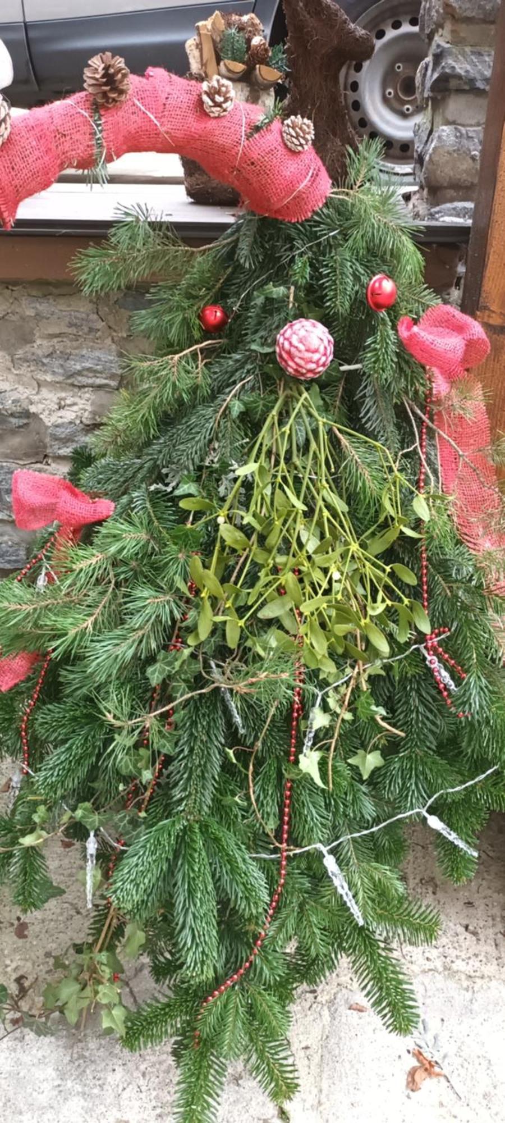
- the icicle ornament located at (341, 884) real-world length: 10.4cm
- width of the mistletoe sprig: 27.4cm
